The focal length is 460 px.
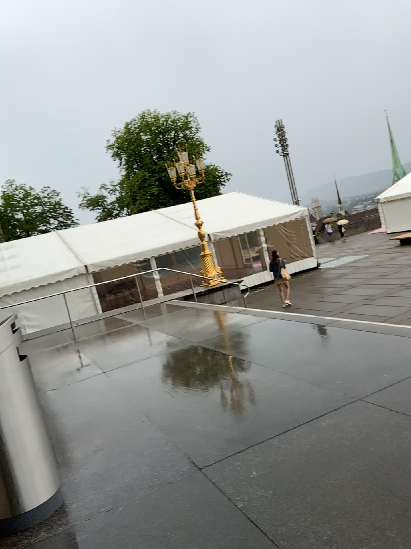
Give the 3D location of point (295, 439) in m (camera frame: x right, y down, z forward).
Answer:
(0.61, 1.13, 3.12)

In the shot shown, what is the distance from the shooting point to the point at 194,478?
2.92 meters

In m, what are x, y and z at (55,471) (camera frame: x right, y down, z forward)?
(-1.08, 1.42, 3.29)

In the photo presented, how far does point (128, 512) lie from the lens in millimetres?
2711

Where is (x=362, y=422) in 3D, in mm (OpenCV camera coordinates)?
(1068, 1026, 3146)

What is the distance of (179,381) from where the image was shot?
4.80 m

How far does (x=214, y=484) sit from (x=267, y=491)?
0.36 m

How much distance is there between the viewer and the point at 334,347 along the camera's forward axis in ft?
16.3

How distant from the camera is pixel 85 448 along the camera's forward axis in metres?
3.69

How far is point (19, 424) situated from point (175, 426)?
1.38m

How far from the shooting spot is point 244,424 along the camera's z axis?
3.54 metres

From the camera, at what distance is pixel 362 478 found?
2.51 metres

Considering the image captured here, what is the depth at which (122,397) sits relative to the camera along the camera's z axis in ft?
15.5

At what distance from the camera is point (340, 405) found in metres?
3.51
